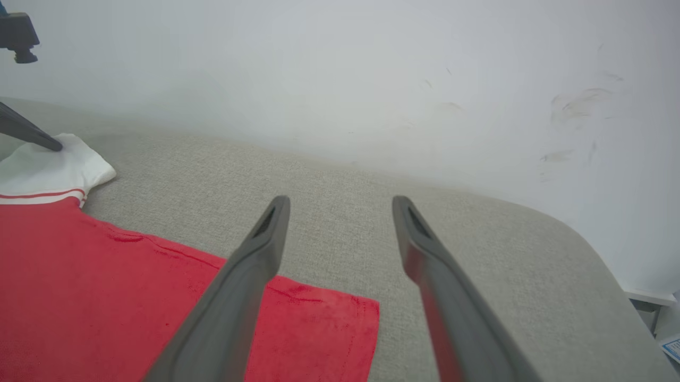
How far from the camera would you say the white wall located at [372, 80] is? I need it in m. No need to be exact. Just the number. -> 0.44
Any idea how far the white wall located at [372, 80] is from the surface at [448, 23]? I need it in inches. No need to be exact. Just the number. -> 5
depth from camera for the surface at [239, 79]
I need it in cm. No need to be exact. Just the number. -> 48
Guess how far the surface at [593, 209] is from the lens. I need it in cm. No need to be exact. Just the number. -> 49
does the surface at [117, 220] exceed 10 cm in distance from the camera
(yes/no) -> Yes.
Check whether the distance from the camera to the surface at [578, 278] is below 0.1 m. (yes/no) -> No.
